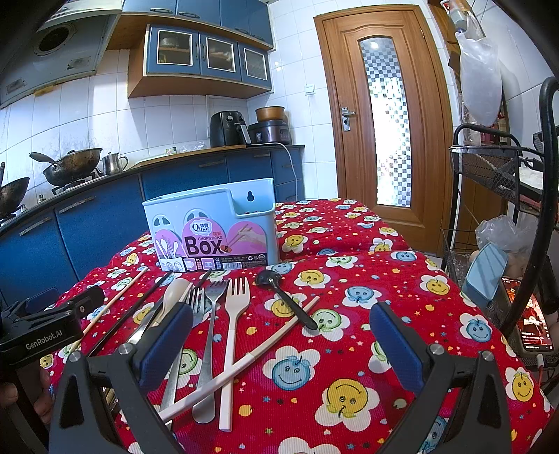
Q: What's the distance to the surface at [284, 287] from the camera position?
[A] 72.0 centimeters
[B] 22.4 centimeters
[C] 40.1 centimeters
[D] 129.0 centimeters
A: [B]
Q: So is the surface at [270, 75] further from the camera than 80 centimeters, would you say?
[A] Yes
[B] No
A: [A]
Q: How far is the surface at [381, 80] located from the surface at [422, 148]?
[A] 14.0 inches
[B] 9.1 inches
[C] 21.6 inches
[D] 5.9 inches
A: [C]
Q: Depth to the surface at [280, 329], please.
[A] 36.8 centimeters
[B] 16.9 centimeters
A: [B]
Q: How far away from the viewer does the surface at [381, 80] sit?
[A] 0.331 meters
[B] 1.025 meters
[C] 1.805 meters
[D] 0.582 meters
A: [B]
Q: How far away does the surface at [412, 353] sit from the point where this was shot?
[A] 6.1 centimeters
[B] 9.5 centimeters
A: [A]
